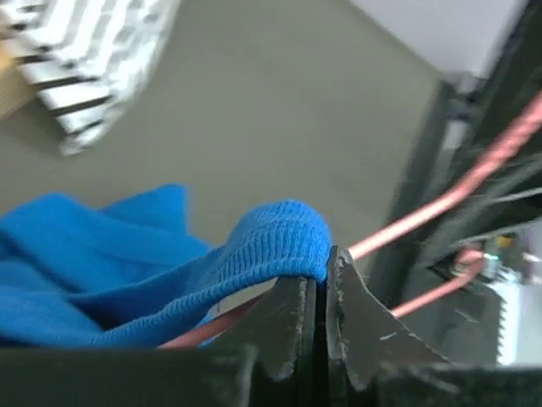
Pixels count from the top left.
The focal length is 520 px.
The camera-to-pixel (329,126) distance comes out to five hundred forty-nine millimetres.
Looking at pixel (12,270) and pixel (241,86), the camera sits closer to pixel (12,270).
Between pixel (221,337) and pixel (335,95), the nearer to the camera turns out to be pixel (221,337).
